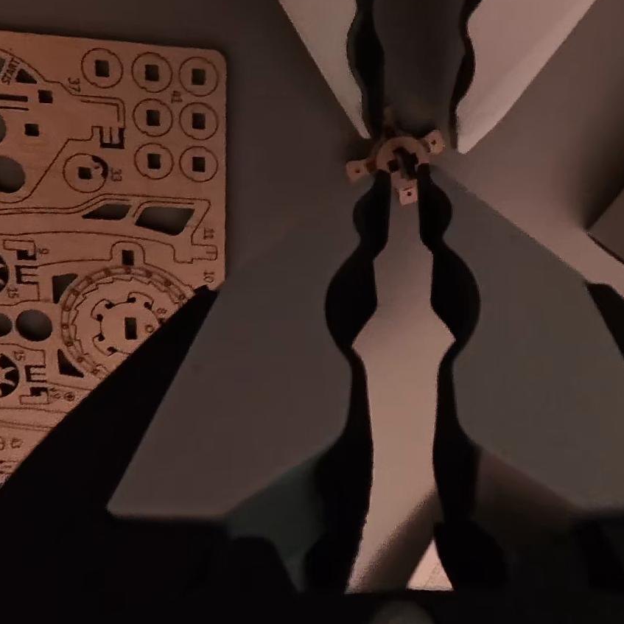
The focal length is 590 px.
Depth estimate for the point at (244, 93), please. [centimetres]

16.6cm

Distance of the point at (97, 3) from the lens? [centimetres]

15.8cm

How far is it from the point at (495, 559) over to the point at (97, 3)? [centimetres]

21.6cm

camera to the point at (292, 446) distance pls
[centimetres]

7.5cm

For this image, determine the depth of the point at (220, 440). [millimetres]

77mm

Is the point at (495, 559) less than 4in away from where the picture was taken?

no

